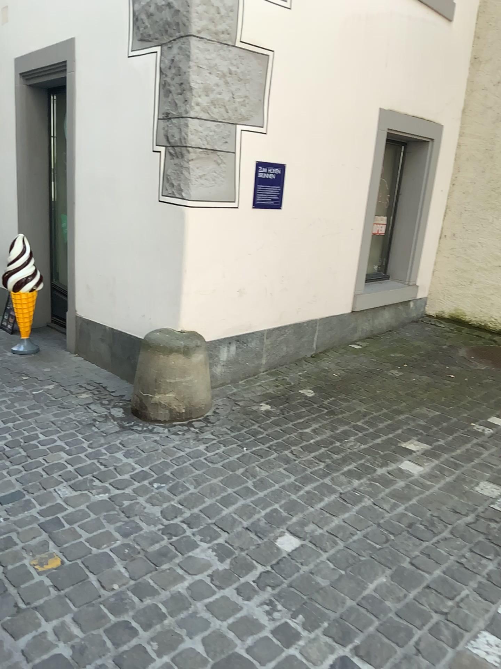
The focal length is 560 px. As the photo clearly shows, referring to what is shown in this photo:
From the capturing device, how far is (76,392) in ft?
11.8

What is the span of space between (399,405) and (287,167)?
1.68 m

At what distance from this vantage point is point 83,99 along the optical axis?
12.9 ft

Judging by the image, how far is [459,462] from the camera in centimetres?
277

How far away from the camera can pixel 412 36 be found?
439cm

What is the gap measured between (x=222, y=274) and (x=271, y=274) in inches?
18.0

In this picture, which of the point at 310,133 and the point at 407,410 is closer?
the point at 407,410

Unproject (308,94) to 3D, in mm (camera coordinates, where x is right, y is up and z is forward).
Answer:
(361, 1526, 3566)

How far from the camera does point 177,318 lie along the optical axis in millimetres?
3293

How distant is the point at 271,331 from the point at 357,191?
4.21 feet

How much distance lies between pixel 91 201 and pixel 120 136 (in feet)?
2.03

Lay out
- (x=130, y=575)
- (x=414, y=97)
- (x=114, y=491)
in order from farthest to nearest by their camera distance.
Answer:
(x=414, y=97) > (x=114, y=491) > (x=130, y=575)

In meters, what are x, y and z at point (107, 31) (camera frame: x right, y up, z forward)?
(-0.94, 1.95, 3.60)

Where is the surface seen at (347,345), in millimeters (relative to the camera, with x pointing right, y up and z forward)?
(792, -103, 4613)

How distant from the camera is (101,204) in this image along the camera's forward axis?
12.9 ft

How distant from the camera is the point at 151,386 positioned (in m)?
3.14

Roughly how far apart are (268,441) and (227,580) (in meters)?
1.06

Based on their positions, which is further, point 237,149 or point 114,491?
point 237,149

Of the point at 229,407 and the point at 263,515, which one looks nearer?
the point at 263,515

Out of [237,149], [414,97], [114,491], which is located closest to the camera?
[114,491]

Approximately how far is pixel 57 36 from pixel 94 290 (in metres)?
2.00

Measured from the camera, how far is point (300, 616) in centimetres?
177

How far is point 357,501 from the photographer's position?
2406 millimetres
